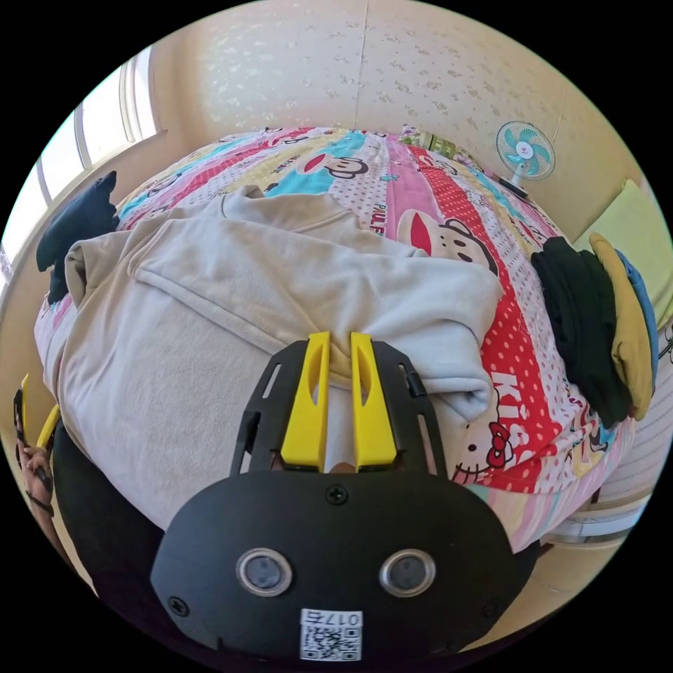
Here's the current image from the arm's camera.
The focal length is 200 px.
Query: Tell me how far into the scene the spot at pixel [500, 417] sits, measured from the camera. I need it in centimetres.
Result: Approximately 13.2 cm
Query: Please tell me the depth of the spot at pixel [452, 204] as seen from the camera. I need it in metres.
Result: Approximately 0.343 m
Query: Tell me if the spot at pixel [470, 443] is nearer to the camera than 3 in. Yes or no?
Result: No
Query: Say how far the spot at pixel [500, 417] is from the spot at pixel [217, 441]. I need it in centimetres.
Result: Approximately 22.9 cm
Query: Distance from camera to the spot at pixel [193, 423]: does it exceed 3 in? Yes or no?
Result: Yes
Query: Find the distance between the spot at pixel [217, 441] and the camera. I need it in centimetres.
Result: Approximately 11.2 cm
